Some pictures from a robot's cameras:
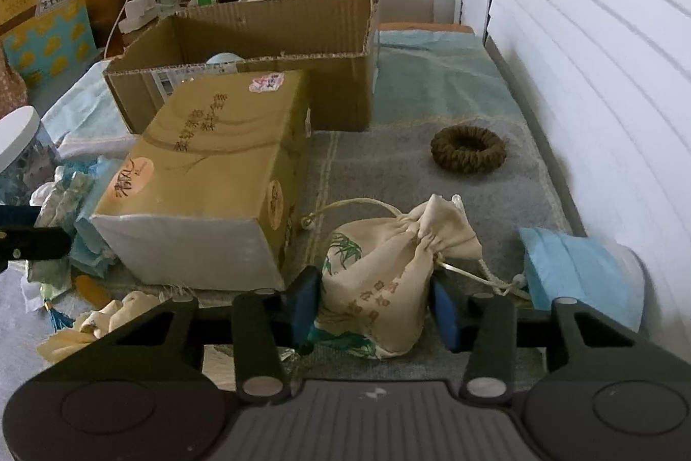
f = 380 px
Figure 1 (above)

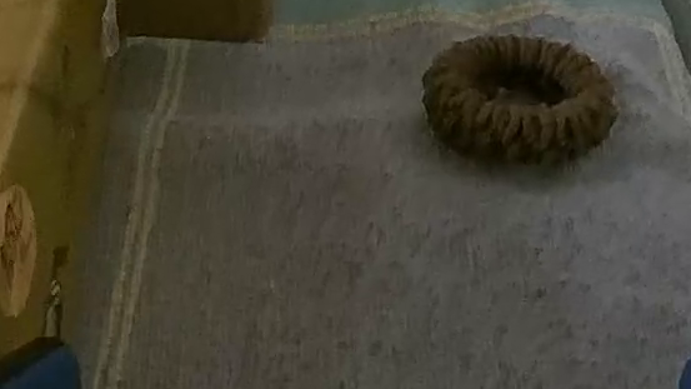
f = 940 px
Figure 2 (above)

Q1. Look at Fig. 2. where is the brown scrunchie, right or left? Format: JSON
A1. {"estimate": "right"}

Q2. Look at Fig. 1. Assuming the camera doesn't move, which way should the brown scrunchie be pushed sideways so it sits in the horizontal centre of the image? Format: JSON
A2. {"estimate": "left"}

